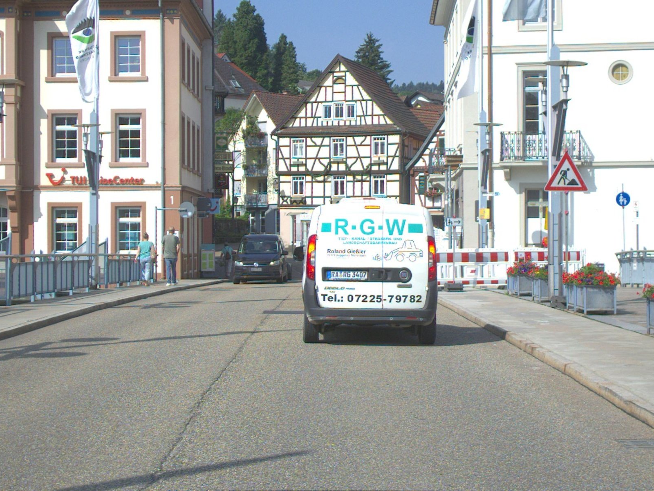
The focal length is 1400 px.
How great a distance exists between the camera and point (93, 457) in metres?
9.23

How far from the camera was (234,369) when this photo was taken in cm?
1504

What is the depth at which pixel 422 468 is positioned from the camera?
29.1 feet

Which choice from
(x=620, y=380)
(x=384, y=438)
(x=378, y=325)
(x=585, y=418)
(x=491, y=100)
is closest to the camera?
(x=384, y=438)

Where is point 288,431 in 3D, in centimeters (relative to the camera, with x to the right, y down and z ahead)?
(-29, 138, 1045)

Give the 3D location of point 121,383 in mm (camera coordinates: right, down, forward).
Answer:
(-2002, 1333, 13645)

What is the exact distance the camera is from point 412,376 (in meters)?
14.4

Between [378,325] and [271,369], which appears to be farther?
[378,325]

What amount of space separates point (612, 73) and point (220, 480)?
117ft

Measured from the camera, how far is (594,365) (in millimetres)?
14652

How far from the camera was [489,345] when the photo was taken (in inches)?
733

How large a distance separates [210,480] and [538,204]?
35.3m

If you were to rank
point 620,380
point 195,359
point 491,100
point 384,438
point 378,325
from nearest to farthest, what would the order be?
point 384,438 < point 620,380 < point 195,359 < point 378,325 < point 491,100

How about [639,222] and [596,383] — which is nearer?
[596,383]

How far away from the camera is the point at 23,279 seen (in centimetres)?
2816

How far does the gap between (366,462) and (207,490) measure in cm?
147

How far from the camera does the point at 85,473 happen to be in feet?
28.4

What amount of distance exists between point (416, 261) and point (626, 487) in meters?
9.57

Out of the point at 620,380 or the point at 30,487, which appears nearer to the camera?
the point at 30,487

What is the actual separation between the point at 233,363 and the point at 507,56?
1139 inches

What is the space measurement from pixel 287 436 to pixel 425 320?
772 cm

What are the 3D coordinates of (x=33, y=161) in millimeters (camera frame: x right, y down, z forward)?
(-11112, -3170, 52945)

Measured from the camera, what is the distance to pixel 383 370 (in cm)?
1499
